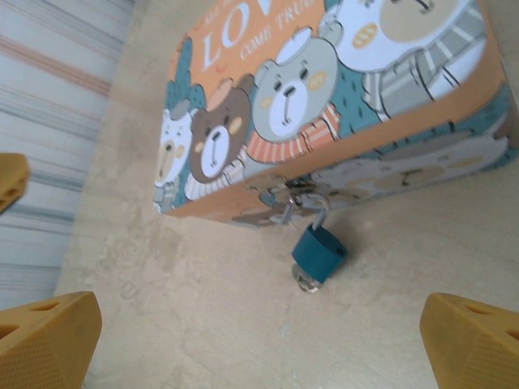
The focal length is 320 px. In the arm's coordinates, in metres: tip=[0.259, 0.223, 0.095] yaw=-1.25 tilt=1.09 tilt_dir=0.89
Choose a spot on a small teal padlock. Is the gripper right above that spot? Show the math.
Small teal padlock: at (319, 252)
Spot straight below the gripper: (391, 312)
Gap right in the picture ≈ -0.025 m
Gap up in the picture ≈ 0.029 m
Picture right, in the arm's axes = (cos(yaw), sin(yaw)) = (cos(-1.25), sin(-1.25)) = (0.315, -0.949)
Picture up, in the arm's axes = (-sin(yaw), cos(yaw)) = (0.949, 0.315)
Move = gap right × picture right + gap up × picture up = -0.025 × (0.315, -0.949) + 0.029 × (0.949, 0.315) = (0.020, 0.033) m
Goal = tip + move = (0.259, 0.223) + (0.020, 0.033) = (0.279, 0.256) m
Length of the move = √(0.020² + 0.033²) = 0.039 m
Lined up (within 0.02 m)? 0.039 ≥ 0.02, so no
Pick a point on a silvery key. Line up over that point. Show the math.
Silvery key: at (306, 280)
Spot straight below the gripper: (391, 312)
Gap right in the picture ≈ -0.045 m
Gap up in the picture ≈ 0.018 m
Picture right, in the arm's axes = (cos(yaw), sin(yaw)) = (cos(-1.25), sin(-1.25)) = (0.315, -0.949)
Picture up, in the arm's axes = (-sin(yaw), cos(yaw)) = (0.949, 0.315)
Move = gap right × picture right + gap up × picture up = -0.045 × (0.315, -0.949) + 0.018 × (0.949, 0.315) = (0.003, 0.048) m
Goal = tip + move = (0.259, 0.223) + (0.003, 0.048) = (0.262, 0.271) m
Length of the move = √(0.003² + 0.048²) = 0.048 m
Lined up already (within 0.02 m)? 0.048 ≥ 0.02, so no
